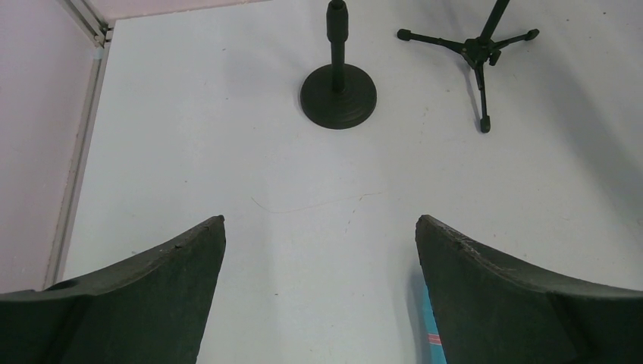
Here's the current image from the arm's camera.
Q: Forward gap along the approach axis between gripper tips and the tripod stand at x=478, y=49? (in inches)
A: Still 14.0 inches.
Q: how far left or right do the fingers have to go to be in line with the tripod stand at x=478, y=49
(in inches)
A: About 8.7 inches to the right.
